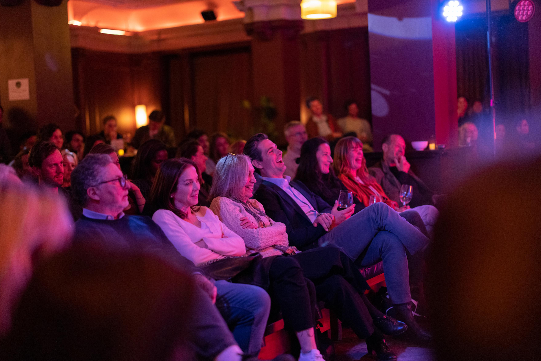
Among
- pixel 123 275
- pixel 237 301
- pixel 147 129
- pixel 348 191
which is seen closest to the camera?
pixel 123 275

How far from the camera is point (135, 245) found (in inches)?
95.9

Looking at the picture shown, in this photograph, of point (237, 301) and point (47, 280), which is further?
point (237, 301)

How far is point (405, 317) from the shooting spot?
3.23m

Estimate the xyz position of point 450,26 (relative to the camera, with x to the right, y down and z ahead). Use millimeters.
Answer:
(1807, -1539, 5881)

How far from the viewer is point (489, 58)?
15.5 ft

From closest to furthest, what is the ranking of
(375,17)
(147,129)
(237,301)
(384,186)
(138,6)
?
(237,301) < (384,186) < (375,17) < (147,129) < (138,6)

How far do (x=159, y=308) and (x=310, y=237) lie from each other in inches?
87.7

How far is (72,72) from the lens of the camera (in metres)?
9.54

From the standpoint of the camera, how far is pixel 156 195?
2777 mm

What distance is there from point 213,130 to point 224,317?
978cm

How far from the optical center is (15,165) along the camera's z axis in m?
4.18

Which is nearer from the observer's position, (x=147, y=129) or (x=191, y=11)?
(x=147, y=129)

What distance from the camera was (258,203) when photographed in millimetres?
3329

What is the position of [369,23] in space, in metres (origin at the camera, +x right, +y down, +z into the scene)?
(0.97, -1.53, 5.70)

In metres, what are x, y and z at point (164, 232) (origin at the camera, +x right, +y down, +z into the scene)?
(-0.48, 0.23, 2.63)

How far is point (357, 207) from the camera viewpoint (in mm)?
4067

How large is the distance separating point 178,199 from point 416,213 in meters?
1.65

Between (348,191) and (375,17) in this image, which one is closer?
(348,191)

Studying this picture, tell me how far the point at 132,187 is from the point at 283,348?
1.34 meters

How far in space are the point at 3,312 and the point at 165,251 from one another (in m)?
0.95

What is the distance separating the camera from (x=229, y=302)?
2.49m

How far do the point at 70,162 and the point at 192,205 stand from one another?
6.21 ft
